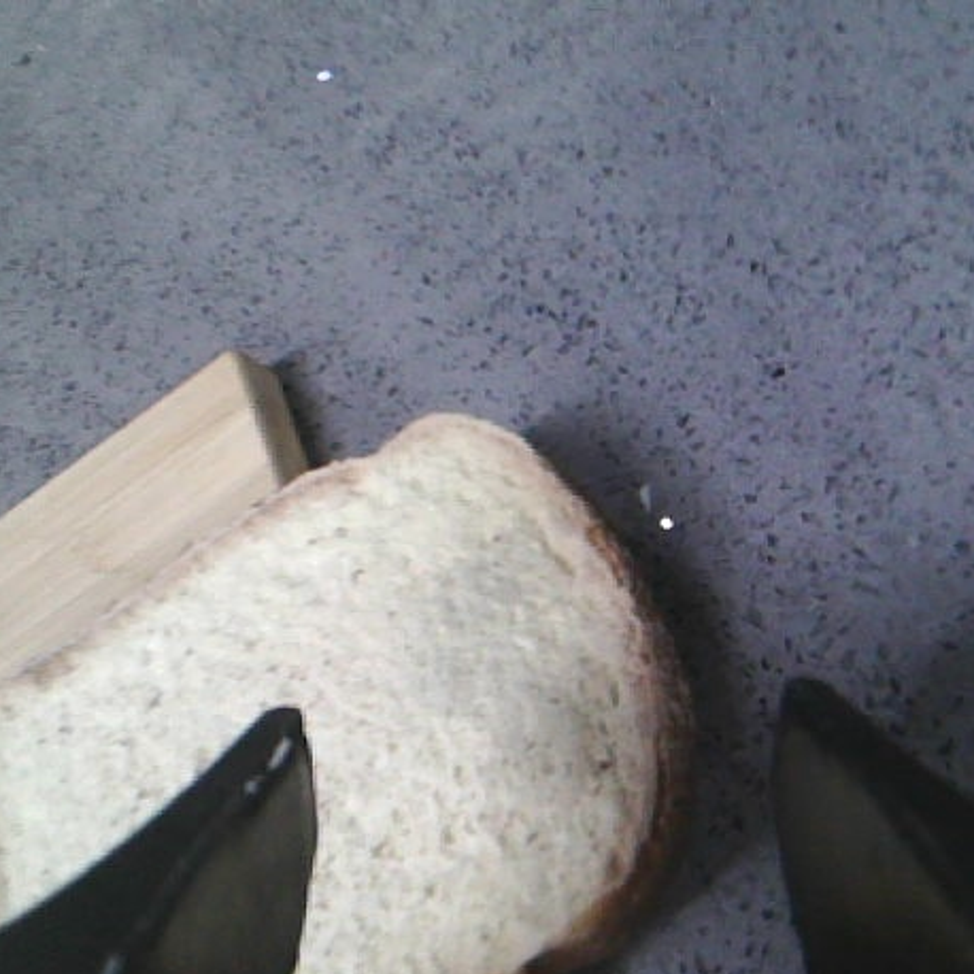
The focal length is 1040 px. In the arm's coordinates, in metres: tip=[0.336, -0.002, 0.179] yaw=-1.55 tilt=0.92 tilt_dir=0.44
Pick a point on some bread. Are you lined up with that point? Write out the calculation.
Bread: pixel (426, 594)
Spot straight below the gripper: (703, 825)
Gap right in the image ≈ -0.044 m
Gap up in the image ≈ 0.042 m
Image right, in the arm's axes = (cos(yaw), sin(yaw)) = (cos(-1.55), sin(-1.55)) = (0.021, -1.000)
Image up, in the arm's axes = (-sin(yaw), cos(yaw)) = (1.000, 0.021)
Move = gap right × image right + gap up × image up = -0.044 × (0.021, -1.000) + 0.042 × (1.000, 0.021) = (0.041, 0.045) m
Target = tip + move = (0.336, -0.002) + (0.041, 0.045) = (0.377, 0.043) m
Distance to move = √(0.041² + 0.045²) = 0.061 m
Lined up (within 0.02 m)? 0.061 ≥ 0.02, so no
